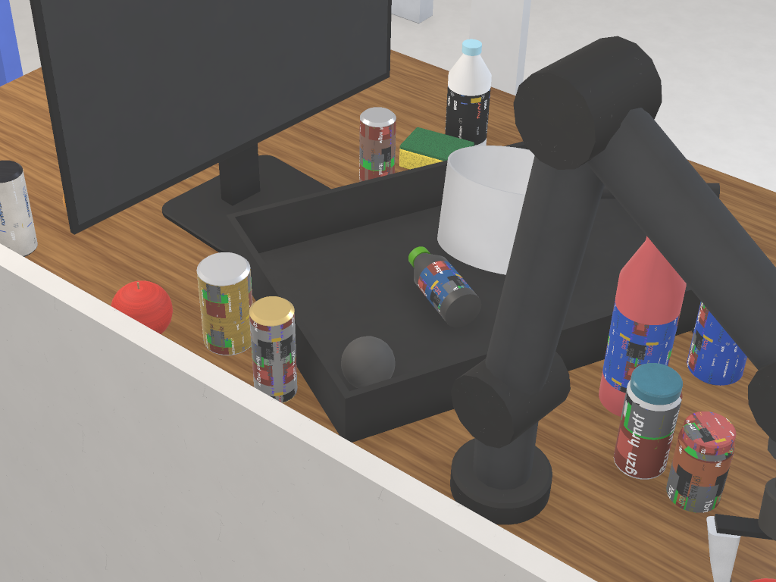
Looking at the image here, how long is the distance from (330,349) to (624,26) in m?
2.871

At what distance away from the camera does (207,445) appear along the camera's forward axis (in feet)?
3.165

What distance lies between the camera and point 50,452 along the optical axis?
115.9cm

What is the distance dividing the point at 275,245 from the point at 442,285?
0.896ft

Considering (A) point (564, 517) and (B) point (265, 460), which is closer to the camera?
(B) point (265, 460)

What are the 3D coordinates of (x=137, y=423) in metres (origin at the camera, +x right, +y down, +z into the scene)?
(-0.209, 0.110, 1.019)

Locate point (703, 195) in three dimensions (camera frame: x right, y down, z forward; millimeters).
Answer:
(265, -80, 1022)

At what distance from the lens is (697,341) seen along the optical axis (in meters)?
1.515

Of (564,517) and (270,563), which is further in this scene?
(564,517)

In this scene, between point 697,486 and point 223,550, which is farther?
point 697,486

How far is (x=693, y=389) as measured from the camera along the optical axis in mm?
1531

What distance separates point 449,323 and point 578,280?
215 mm

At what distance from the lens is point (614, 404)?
1484mm

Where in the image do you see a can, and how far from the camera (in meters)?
(273, 347), 1.432 meters

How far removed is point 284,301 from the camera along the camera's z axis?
1.438 meters

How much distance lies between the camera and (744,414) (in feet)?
4.913

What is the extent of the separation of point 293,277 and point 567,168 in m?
0.722

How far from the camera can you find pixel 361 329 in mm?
1604
